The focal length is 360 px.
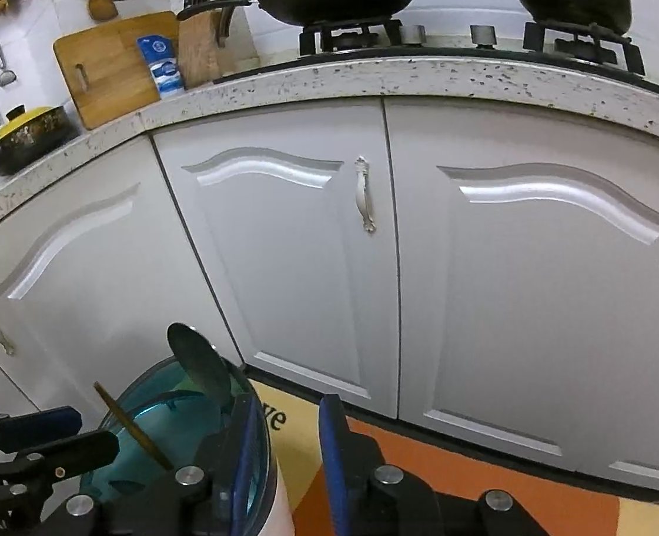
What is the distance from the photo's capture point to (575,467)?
0.552 m

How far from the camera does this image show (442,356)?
1.932ft

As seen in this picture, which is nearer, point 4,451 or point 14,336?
point 4,451

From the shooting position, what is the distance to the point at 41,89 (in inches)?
29.06

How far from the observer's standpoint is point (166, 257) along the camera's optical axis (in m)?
0.694

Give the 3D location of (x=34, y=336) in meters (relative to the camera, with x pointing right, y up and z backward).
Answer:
(-0.485, -0.100, -0.448)

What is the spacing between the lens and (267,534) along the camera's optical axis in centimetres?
13.9

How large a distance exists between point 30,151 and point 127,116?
1.165 feet

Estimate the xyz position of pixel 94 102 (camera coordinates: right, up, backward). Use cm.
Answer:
(-55.9, 43.9, -70.0)

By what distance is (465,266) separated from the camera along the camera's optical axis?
473 millimetres

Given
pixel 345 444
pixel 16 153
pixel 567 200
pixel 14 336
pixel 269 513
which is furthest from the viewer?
pixel 16 153

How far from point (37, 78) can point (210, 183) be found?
78.8 centimetres

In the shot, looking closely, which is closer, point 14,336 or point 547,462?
point 14,336

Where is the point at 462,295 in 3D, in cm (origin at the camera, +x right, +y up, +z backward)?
(19.4, -3.5, -50.2)

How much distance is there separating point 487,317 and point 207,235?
1.787 feet

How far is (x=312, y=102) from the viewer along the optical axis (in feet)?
1.428

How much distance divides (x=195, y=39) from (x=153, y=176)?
0.461 m

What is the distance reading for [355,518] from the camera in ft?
0.218

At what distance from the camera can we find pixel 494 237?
1.401 feet

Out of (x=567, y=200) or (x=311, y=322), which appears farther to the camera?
(x=311, y=322)

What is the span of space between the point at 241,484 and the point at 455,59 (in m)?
0.387

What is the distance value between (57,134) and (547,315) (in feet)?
3.503

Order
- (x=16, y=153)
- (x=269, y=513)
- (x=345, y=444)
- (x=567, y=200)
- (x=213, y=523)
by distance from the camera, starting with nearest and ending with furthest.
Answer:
(x=213, y=523) → (x=345, y=444) → (x=269, y=513) → (x=567, y=200) → (x=16, y=153)
